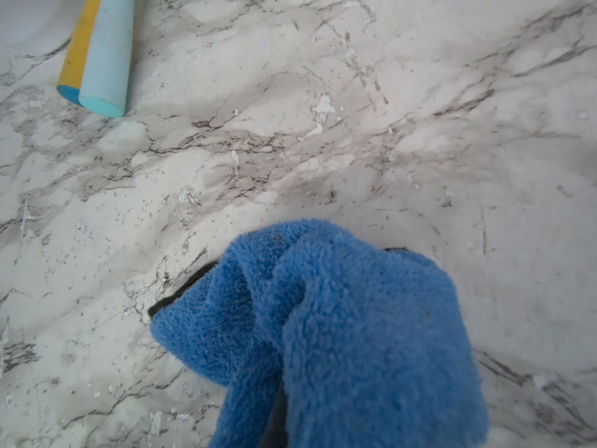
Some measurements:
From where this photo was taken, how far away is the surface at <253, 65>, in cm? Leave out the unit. 16.8
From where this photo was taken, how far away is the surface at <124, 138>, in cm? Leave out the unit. 18.8
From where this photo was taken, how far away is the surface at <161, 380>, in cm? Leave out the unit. 14.1
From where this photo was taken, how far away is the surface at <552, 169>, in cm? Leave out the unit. 10.8
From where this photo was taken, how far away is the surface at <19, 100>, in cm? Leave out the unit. 23.5
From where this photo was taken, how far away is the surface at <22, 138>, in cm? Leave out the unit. 22.2
